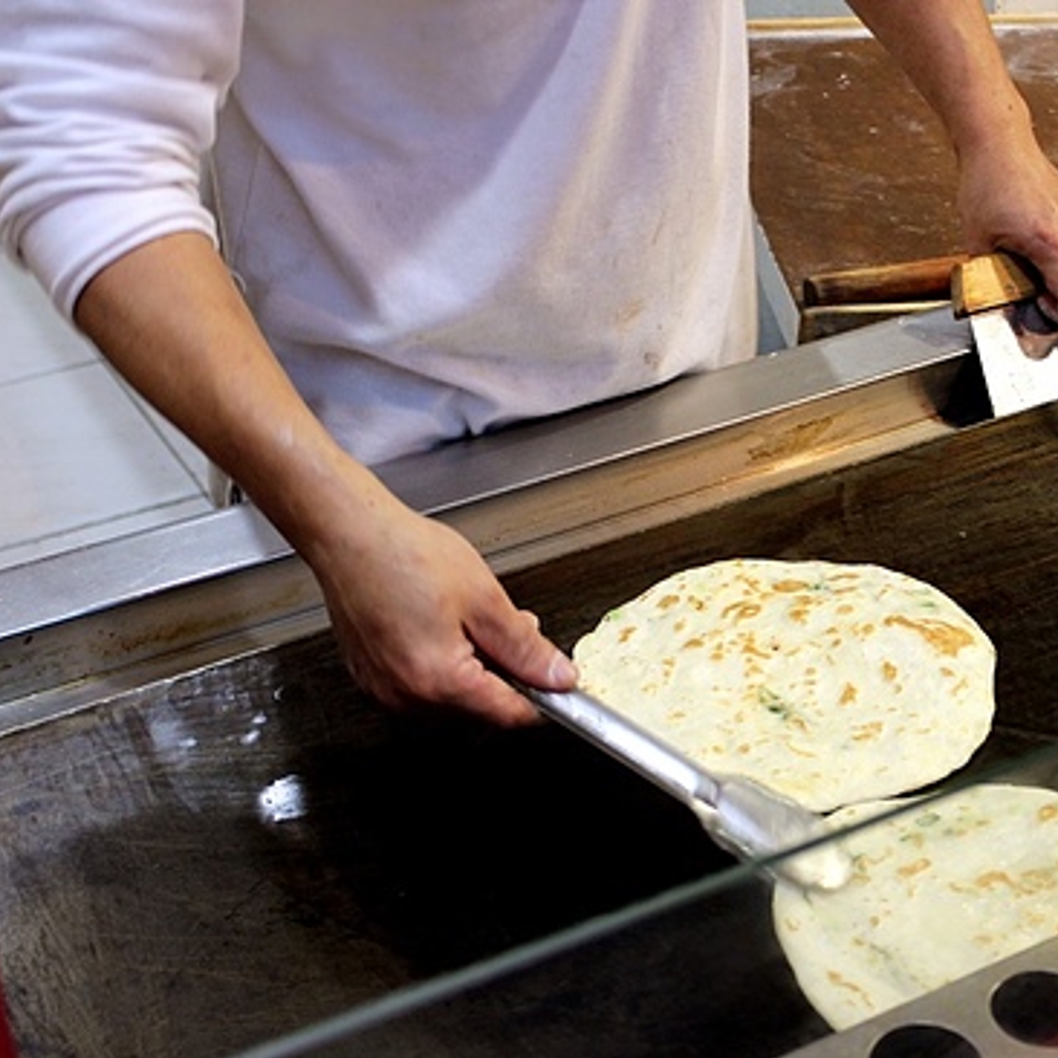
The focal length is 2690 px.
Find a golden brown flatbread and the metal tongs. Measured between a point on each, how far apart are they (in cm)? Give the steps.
Golden brown flatbread: at (964, 888), depth: about 110.0 cm
Metal tongs: at (706, 793), depth: about 124.1 cm
Offset across the image: about 11.3 cm
Depth offset = 124.1 - 110.0 = 14.1 cm
Total distance = sqrt(offset across the image^2 + depth offset^2) = sqrt(11.3^2 + 14.1^2) = 18.1 cm
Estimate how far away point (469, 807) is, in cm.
134.7
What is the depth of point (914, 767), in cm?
141.4
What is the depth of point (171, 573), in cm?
143.8
